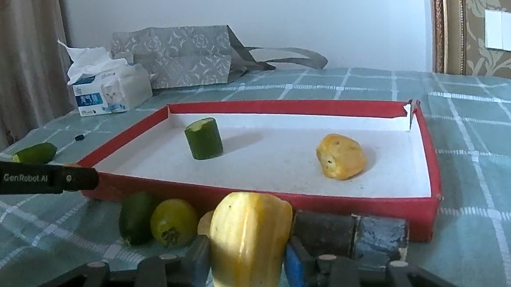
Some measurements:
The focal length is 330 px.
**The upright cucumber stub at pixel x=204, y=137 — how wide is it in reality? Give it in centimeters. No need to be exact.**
about 3 centimeters

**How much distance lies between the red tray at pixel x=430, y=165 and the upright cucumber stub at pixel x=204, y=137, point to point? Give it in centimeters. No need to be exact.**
about 21 centimeters

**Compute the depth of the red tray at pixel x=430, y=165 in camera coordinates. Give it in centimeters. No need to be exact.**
about 23 centimeters

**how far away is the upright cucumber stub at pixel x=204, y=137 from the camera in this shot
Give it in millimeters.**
about 332 millimeters

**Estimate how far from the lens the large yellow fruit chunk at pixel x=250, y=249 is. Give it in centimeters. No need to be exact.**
about 12 centimeters

